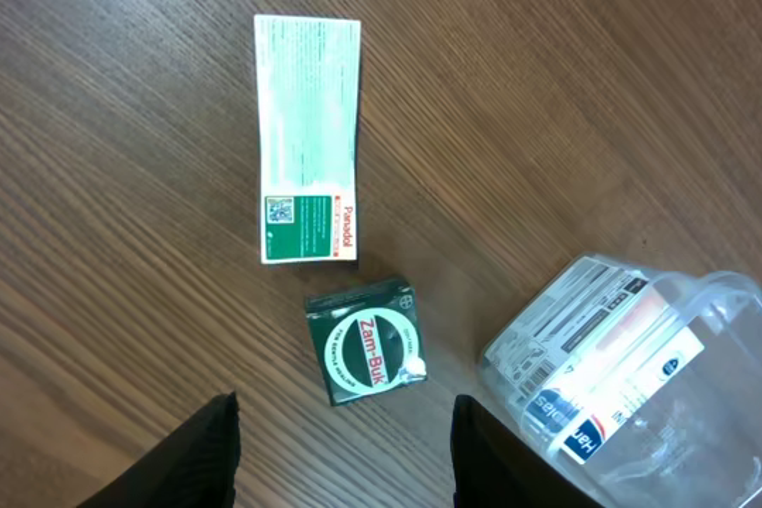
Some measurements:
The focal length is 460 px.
On the screen, to get to the green-and-white box at x=308, y=47, which vertical direction does the small dark green Zam-Buk box at x=364, y=329 need to take? up
On which side of the green-and-white box at x=308, y=47 does the gripper appear in the picture, right or left? right
Is 30 cm forward too far, in the sense that the gripper's fingertips would go past the small dark green Zam-Buk box at x=364, y=329? (yes/no) yes
